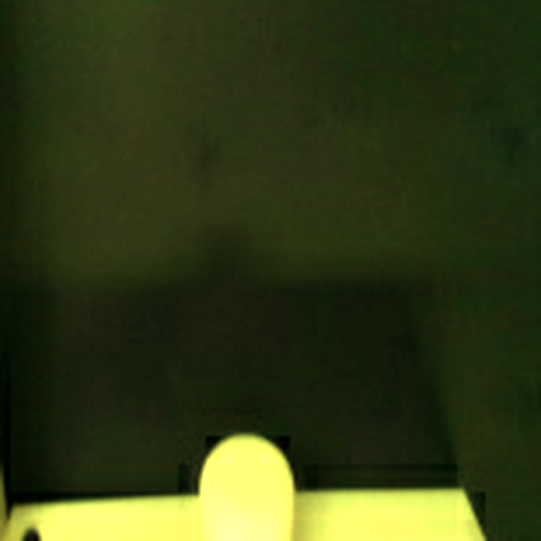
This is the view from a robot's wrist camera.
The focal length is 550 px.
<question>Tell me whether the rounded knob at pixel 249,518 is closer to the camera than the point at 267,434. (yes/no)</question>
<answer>Yes</answer>
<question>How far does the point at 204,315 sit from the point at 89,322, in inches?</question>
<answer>1.1</answer>
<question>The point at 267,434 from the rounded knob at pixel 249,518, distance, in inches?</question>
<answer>1.2</answer>
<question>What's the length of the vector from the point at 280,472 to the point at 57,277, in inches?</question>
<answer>2.2</answer>
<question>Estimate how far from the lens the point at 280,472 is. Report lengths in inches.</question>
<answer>4.5</answer>
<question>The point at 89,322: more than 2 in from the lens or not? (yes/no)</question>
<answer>Yes</answer>
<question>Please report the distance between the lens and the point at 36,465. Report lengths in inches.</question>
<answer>5.2</answer>
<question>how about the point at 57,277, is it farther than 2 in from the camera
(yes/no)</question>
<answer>Yes</answer>
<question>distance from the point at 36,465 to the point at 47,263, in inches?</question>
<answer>1.2</answer>
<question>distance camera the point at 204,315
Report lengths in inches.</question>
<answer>5.1</answer>
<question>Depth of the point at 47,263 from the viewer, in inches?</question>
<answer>4.8</answer>
